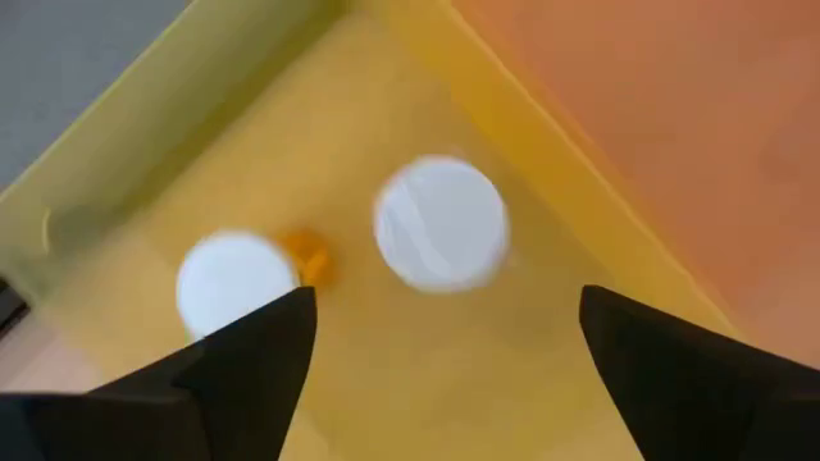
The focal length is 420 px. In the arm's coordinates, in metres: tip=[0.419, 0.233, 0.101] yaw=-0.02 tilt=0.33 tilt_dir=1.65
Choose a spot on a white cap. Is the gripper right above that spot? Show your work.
White cap: pixel (440, 224)
Going straight down, the gripper lands at: (446, 287)
Offset right in the image ≈ -0.002 m
Offset up in the image ≈ 0.022 m
Image right, in the arm's axes = (cos(yaw), sin(yaw)) = (cos(-0.02), sin(-0.02)) = (1.000, -0.020)
Image up, in the arm's axes = (-sin(yaw), cos(yaw)) = (0.020, 1.000)
Move = offset right × image right + offset up × image up = -0.002 × (1.000, -0.020) + 0.022 × (0.020, 1.000) = (-0.002, 0.022) m
Target = tip + move = (0.419, 0.233) + (-0.002, 0.022) = (0.417, 0.255) m
Length of the move = √((-0.002)² + 0.022²) = 0.022 m
Lined up (within 0.02 m)? 0.022 ≥ 0.02, so no
